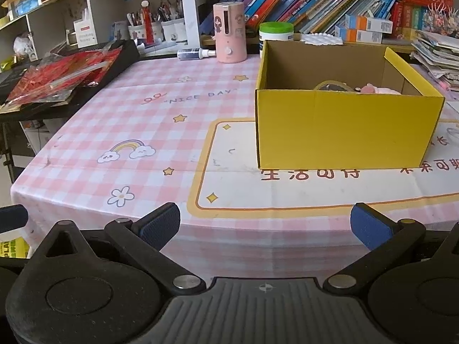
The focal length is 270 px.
**the pink humidifier, width**
~8.2 cm

**Camera-to-green-lidded white tub range?**
~64.2 cm

**What's the distance to the pink humidifier from the camera position?**
~65.3 cm

